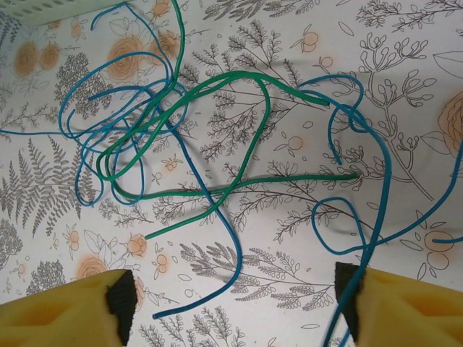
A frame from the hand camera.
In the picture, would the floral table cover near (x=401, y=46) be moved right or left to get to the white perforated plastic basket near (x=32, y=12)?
Left
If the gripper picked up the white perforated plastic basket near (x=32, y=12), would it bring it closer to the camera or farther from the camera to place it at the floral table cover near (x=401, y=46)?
Closer
